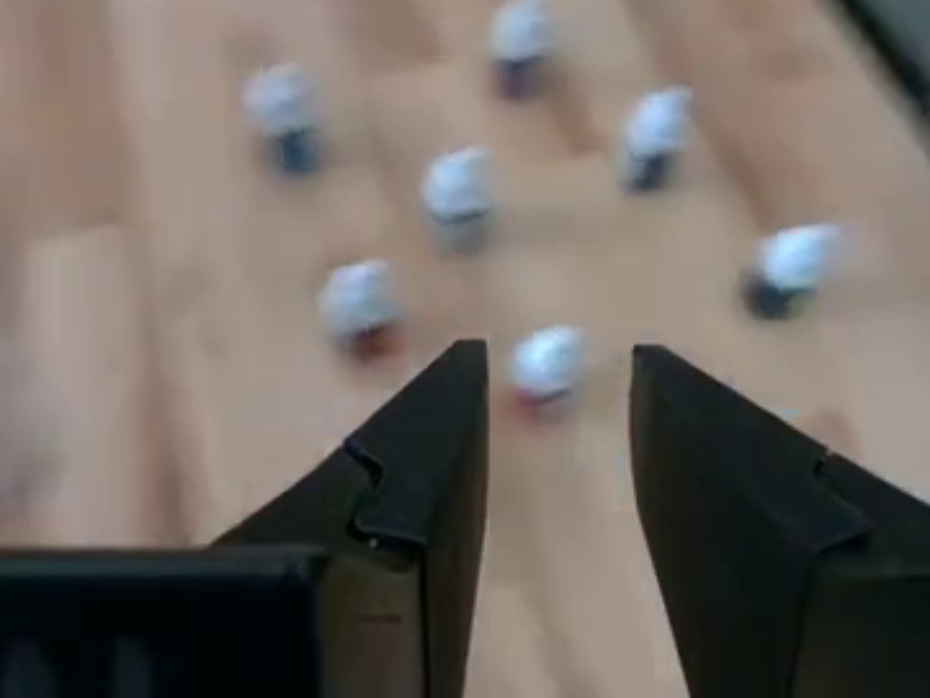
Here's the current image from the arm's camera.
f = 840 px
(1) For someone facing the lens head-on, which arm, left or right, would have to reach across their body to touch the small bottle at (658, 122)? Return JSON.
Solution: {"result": "right"}
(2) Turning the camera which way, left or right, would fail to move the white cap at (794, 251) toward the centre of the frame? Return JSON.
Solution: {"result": "left"}
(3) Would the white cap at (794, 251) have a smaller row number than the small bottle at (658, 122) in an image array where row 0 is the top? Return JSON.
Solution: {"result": "no"}
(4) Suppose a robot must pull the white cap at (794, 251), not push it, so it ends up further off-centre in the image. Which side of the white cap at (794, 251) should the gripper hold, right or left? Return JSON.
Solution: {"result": "right"}
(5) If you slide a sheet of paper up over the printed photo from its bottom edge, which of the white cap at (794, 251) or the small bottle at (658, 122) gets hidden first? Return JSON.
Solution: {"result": "the white cap"}
